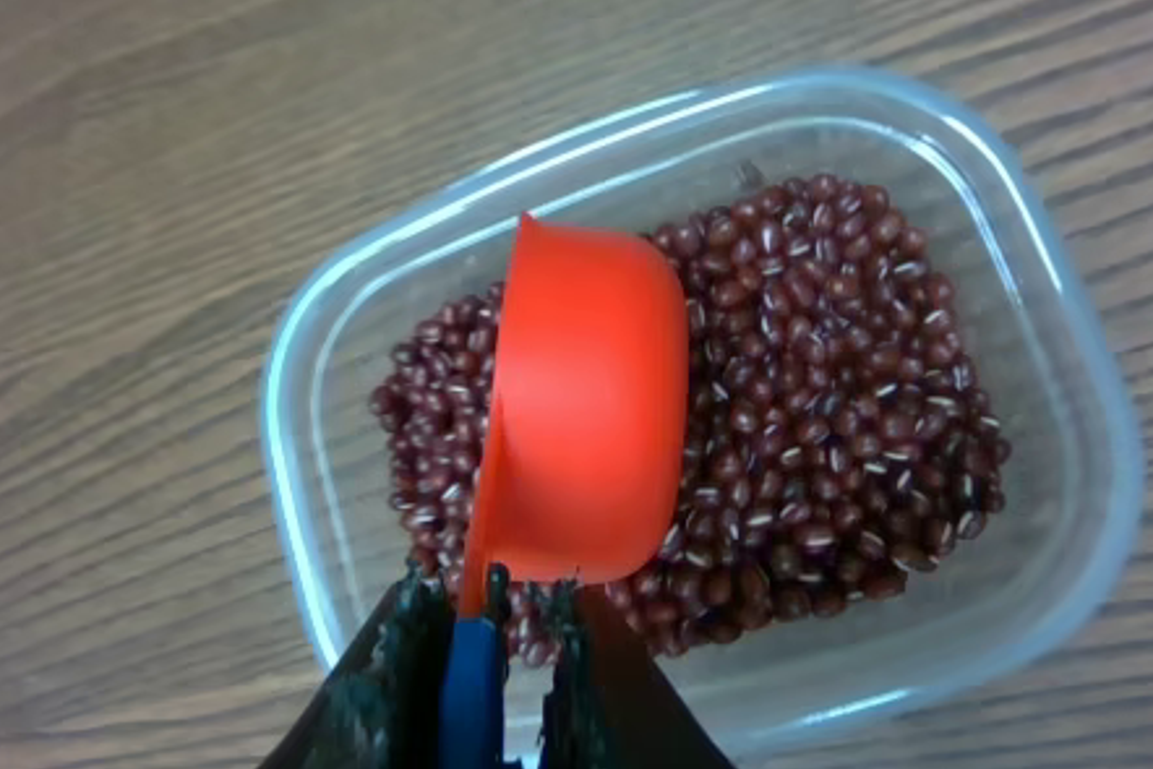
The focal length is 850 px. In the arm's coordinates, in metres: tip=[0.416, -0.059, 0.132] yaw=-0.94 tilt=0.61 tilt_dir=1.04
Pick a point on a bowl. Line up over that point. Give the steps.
Bowl: at (815, 676)
Where the gripper would land: (653, 508)
Offset right in the picture: about 0.036 m
Offset up in the picture: about -0.022 m
Picture right, in the arm's axes = (cos(yaw), sin(yaw)) = (cos(-0.94), sin(-0.94)) = (0.590, -0.808)
Picture up, in the arm's axes = (-sin(yaw), cos(yaw)) = (0.808, 0.590)
Move = offset right * picture right + offset up * picture up = 0.036 * (0.590, -0.808) + (-0.022) * (0.808, 0.590) = (0.003, -0.042) m
Goal = tip + move = (0.416, -0.059) + (0.003, -0.042) = (0.419, -0.101) m
Length of the move = sqrt(0.003^2 + (-0.042)^2) = 0.042 m
Lined up before moving (within 0.02 m)? 0.042 >= 0.02, so no
